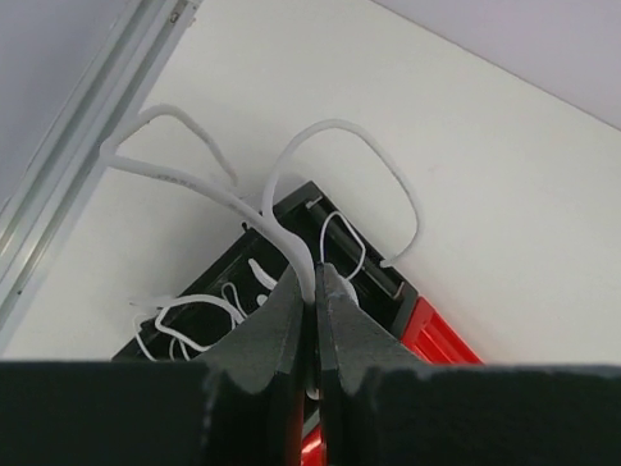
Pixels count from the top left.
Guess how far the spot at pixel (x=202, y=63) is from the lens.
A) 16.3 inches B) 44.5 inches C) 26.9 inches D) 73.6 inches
A
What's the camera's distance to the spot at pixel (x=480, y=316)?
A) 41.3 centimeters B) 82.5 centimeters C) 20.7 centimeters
A
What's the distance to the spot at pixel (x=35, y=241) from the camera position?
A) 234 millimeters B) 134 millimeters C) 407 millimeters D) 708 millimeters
C
